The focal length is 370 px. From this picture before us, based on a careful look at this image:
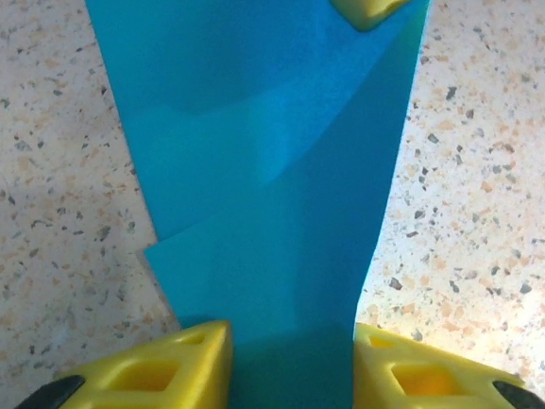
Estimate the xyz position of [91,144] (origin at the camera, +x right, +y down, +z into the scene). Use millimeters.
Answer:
(-57, -19, 117)

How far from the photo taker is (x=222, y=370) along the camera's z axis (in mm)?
85

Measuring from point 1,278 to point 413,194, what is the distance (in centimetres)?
12.1

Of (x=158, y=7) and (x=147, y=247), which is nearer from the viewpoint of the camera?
(x=147, y=247)

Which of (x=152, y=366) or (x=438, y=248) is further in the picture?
(x=438, y=248)

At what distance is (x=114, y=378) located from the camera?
68 millimetres

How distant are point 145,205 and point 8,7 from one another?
0.10 metres

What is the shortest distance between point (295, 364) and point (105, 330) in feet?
0.17

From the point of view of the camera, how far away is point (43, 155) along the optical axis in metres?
0.12

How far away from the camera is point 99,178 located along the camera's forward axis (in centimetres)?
11.3

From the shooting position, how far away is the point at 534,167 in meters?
0.11

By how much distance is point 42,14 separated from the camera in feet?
0.43

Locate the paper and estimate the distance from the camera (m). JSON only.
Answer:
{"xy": [263, 169], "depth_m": 0.110}

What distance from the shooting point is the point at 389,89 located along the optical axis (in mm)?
116

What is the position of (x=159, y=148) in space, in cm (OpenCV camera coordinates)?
(-3.5, -1.7, 11.4)

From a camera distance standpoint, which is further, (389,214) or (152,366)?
(389,214)

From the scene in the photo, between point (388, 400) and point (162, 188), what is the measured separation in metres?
0.08

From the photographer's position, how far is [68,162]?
0.12 m
